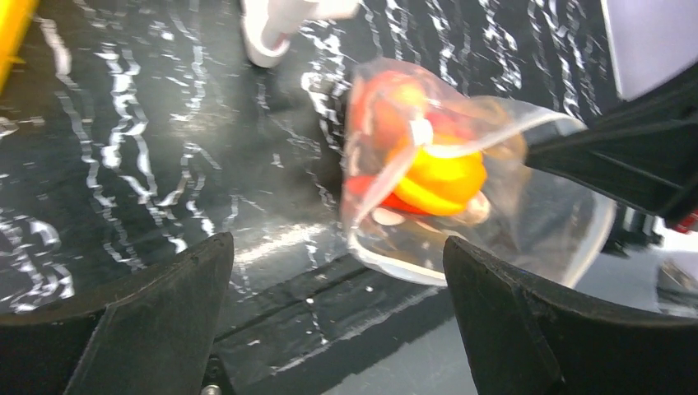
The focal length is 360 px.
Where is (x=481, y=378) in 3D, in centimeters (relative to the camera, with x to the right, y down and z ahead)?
(4.4, 5.6, 11.1)

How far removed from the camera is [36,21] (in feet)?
1.02

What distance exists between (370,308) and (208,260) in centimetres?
35.6

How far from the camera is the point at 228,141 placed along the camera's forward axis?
1.237 feet

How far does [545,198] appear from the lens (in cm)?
29.0

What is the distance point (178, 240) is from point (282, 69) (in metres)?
0.21

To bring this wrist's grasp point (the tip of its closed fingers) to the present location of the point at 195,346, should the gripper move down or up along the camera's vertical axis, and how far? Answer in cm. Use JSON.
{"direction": "down", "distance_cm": 2.9}

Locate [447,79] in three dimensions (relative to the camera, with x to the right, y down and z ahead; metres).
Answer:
(0.140, -0.163, 0.474)

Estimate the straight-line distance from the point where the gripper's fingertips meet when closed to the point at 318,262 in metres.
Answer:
0.28

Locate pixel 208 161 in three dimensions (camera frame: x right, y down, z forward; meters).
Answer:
(-0.140, -0.041, 0.371)

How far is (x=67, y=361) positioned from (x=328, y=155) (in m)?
0.37

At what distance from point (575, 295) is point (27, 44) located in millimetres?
434

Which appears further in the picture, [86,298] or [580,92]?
[580,92]

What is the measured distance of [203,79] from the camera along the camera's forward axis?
365mm

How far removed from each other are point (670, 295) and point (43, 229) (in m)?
0.98

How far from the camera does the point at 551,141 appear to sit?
225 millimetres

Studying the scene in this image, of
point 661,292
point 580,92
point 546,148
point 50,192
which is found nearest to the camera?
point 546,148

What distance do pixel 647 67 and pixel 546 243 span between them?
0.55 metres

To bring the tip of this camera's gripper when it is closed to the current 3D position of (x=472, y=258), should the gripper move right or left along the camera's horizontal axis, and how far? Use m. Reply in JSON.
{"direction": "right", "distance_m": 0.046}

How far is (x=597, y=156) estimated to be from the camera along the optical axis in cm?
21.3

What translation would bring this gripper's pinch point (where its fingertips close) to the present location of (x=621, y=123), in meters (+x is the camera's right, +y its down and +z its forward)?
(0.161, -0.062, 0.050)

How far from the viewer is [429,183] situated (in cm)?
31.2

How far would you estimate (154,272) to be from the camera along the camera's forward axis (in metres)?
0.10

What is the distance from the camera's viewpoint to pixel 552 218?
28.7 cm

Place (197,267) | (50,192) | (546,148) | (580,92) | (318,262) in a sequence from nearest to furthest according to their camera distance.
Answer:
(197,267)
(546,148)
(50,192)
(318,262)
(580,92)

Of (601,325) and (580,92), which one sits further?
(580,92)

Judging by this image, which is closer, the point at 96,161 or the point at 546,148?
the point at 546,148
